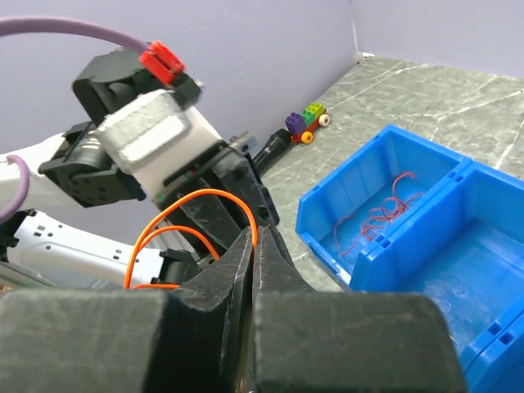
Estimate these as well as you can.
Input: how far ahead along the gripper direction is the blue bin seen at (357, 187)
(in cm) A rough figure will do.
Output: 29 cm.
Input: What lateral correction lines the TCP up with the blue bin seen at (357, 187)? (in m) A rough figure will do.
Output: Right 0.16 m.
